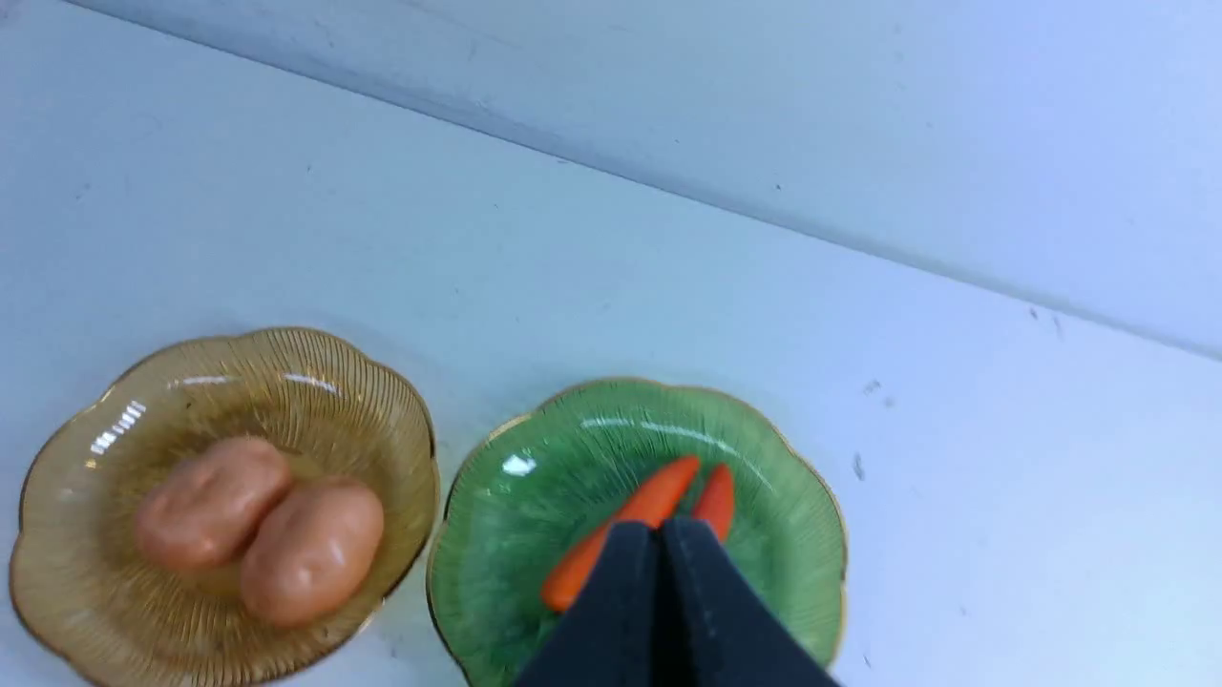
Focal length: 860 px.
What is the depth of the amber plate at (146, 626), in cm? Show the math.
Real size ≈ 24.9 cm
Edge pixels: (20, 507), (436, 507)
Size in pixels = 436 - 20 = 416 px
Depth = focal length · real size / size in pixels = 860 · 24.9 / 416 = 51.5 cm
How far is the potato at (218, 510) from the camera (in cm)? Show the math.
Real size ≈ 6.3 cm
Edge pixels: (177, 466), (248, 542)
Size in pixels = √((248 - 177)² + (542 - 466)²) = 104 px
Depth = focal length · real size / size in pixels = 860 · 6.3 / 104 = 52.1 cm
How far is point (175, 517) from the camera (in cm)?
50.1
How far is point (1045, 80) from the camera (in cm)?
52.7
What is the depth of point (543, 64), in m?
0.675
